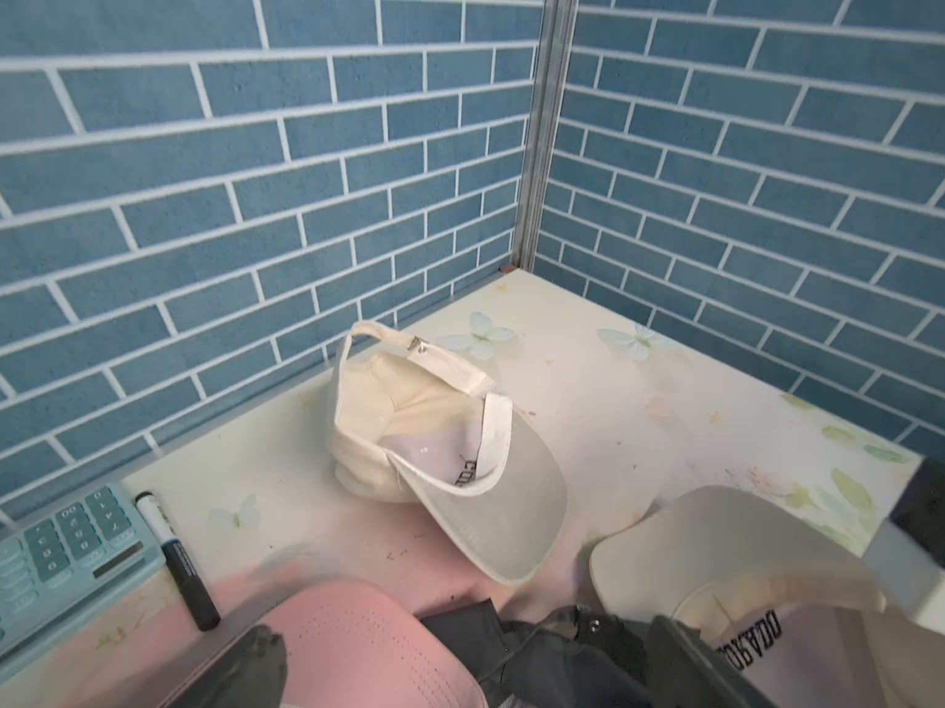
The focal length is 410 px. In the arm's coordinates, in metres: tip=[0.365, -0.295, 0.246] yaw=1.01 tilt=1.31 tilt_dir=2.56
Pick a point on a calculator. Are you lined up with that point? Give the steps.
Calculator: at (32, 589)
Where the gripper would land if lowered vertically: below the image
Error right in the image ≈ -0.297 m
Error up in the image ≈ 0.098 m
Image right, in the arm's axes = (cos(yaw), sin(yaw)) = (cos(1.01), sin(1.01)) = (0.532, 0.847)
Image up, in the arm's axes = (-sin(yaw), cos(yaw)) = (-0.847, 0.532)
Move = error right × image right + error up × image up = -0.297 × (0.532, 0.847) + 0.098 × (-0.847, 0.532) = (-0.241, -0.199) m
New position = tip + move = (0.365, -0.295) + (-0.241, -0.199) = (0.124, -0.494) m
Distance to move = √((-0.241)² + (-0.199)²) = 0.313 m
Lined up (within 0.02 m)? 0.313 ≥ 0.02, so no
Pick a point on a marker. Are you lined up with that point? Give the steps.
Marker: at (204, 615)
Where the gripper would land if lowered vertically: below the image
Error right in the image ≈ -0.179 m
Error up in the image ≈ 0.092 m
Image right, in the arm's axes = (cos(yaw), sin(yaw)) = (cos(1.01), sin(1.01)) = (0.532, 0.847)
Image up, in the arm's axes = (-sin(yaw), cos(yaw)) = (-0.847, 0.532)
Move = error right × image right + error up × image up = -0.179 × (0.532, 0.847) + 0.092 × (-0.847, 0.532) = (-0.173, -0.103) m
New position = tip + move = (0.365, -0.295) + (-0.173, -0.103) = (0.192, -0.398) m
Distance to move = √((-0.173)² + (-0.103)²) = 0.201 m
Lined up (within 0.02 m)? 0.201 ≥ 0.02, so no
